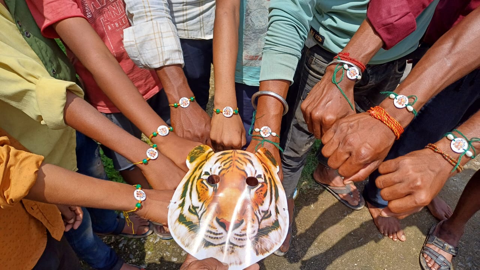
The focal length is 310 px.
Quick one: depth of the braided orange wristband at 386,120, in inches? Approximately 21.2 in.
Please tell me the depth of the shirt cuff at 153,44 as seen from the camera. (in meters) Around 0.629 m.
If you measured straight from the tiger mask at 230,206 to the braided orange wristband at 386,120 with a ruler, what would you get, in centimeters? approx 31.0 cm
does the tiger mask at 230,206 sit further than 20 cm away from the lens yes
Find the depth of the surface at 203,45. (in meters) It's roughly 0.798 m from the lens.
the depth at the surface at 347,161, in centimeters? Roughly 55.3 cm from the viewpoint.
